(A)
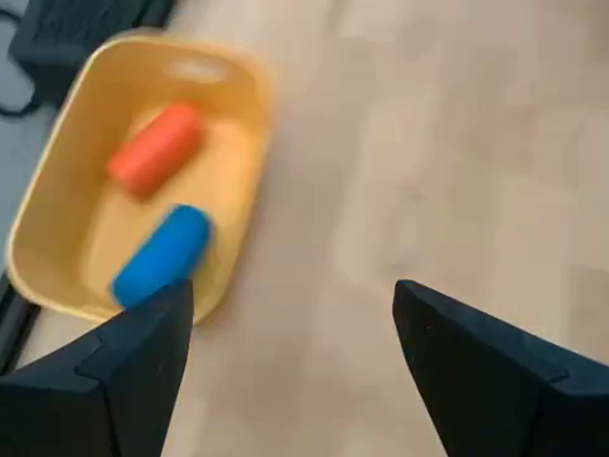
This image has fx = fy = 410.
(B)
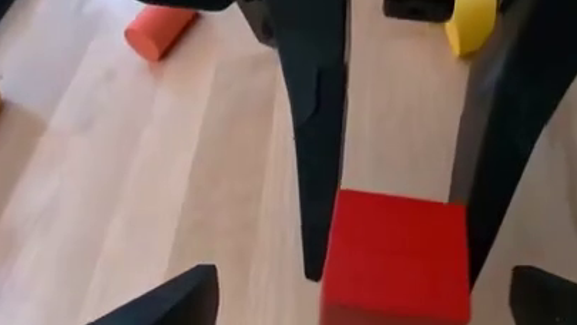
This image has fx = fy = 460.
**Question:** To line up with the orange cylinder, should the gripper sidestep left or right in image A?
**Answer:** left

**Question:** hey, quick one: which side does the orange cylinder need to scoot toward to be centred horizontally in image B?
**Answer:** right

